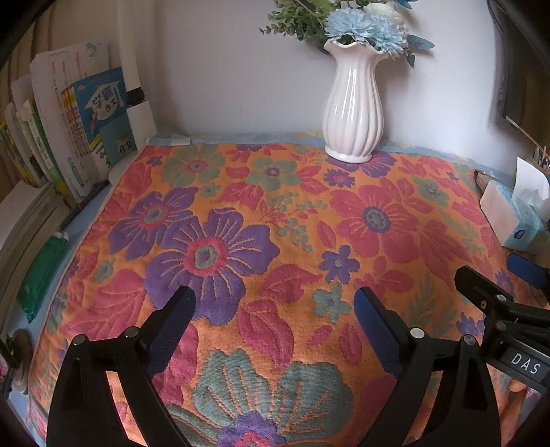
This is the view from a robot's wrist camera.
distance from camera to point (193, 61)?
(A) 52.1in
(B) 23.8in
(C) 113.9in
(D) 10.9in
(D)
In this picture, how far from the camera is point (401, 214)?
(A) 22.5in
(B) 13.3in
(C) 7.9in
(C)
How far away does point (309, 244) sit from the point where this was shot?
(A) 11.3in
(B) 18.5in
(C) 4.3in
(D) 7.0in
(D)
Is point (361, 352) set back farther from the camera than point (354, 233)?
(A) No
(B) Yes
(A)
